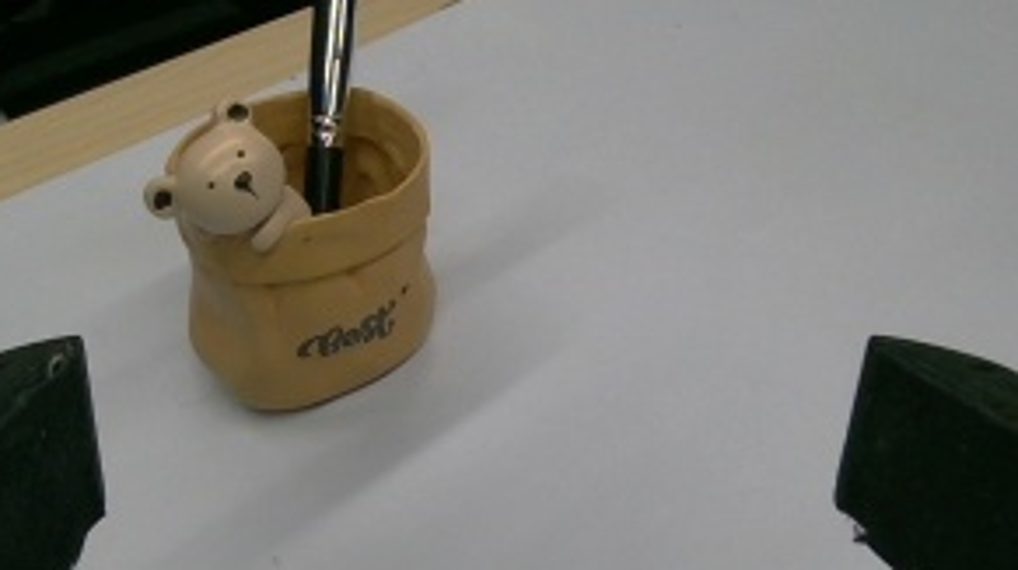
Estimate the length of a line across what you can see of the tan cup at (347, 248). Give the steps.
Actual size ~ 9.1 cm
Edge pixels: (201, 359), (427, 188)
Size in the image = sqrt((427 - 201)**2 + (359 - 188)**2) = 283 px
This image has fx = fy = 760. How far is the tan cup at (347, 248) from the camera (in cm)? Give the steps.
Distance = focal length * actual size / size in the image = 760 * 9.1 / 283 = 24.4 cm
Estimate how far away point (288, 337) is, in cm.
22.9
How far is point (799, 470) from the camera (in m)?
0.231
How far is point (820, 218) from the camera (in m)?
0.308
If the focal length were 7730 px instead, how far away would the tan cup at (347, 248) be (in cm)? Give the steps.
Distance = focal length * actual size / size in the image = 7730 * 9.1 / 283 = 248.6 cm
